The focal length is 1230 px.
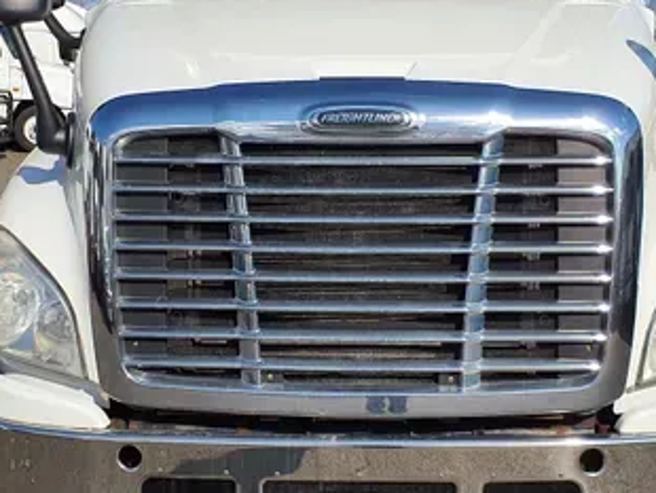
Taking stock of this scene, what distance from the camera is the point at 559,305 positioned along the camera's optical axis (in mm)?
3226

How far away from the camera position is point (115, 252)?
10.8 feet

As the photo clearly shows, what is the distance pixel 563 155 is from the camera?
3148 mm

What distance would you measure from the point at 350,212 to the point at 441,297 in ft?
1.08

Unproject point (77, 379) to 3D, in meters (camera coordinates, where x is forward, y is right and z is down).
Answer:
(3.38, -0.67, 0.36)

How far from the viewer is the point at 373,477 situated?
10.3 ft

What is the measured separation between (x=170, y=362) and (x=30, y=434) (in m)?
0.41

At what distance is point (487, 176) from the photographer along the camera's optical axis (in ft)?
10.3

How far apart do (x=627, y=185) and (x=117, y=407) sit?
1.48 metres

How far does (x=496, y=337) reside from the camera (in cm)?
325

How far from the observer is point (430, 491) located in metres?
3.17

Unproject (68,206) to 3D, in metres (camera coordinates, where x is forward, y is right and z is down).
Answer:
(3.58, -0.74, -0.12)

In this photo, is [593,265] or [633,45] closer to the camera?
[593,265]

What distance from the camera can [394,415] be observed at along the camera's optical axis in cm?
324

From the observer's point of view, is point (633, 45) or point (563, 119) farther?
point (633, 45)

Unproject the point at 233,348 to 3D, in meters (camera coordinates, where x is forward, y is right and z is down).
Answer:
(3.32, -0.25, 0.27)

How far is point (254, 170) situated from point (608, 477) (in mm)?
1192

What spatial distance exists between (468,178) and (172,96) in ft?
2.64

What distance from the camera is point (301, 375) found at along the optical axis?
10.9 feet

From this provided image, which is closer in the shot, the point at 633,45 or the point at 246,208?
the point at 246,208

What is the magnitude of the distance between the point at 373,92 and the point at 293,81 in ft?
0.76
